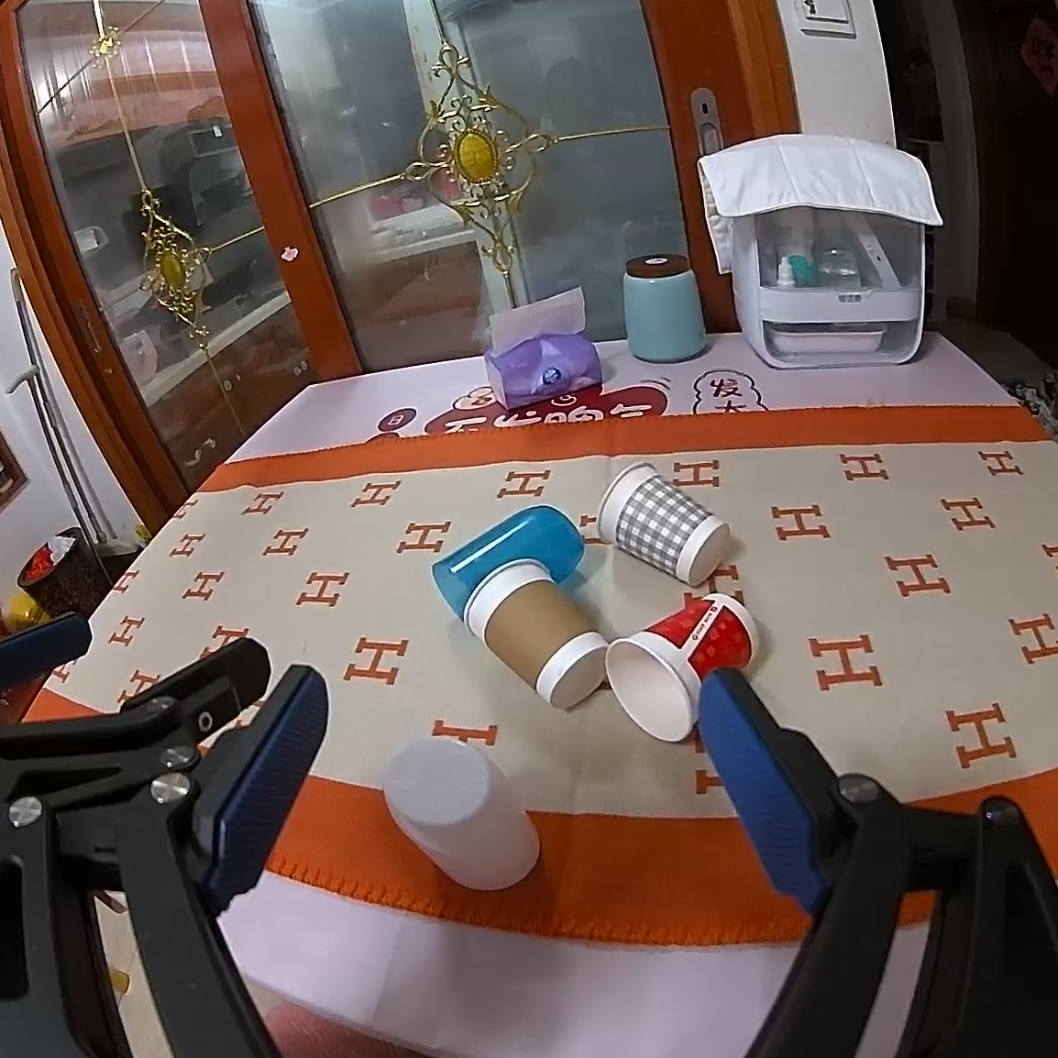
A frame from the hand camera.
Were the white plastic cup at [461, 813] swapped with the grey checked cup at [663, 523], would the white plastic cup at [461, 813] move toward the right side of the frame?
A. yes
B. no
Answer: A
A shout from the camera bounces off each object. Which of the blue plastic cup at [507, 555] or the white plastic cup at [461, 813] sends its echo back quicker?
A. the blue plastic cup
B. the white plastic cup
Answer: B
